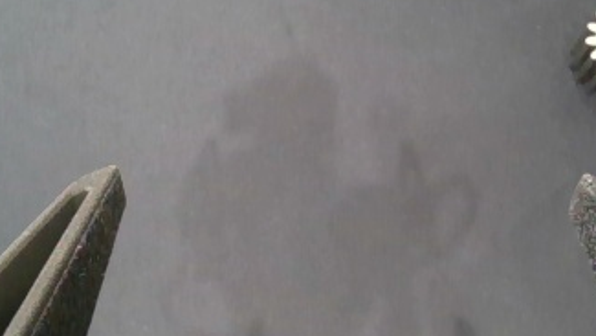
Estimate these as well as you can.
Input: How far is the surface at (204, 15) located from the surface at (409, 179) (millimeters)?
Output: roughly 153 millimeters
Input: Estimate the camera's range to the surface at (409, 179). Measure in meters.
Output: 0.315 meters from the camera.
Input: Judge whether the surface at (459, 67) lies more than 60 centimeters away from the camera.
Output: no
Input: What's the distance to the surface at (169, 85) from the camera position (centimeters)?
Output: It's roughly 34.3 centimeters from the lens.
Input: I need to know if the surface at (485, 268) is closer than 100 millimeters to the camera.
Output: no
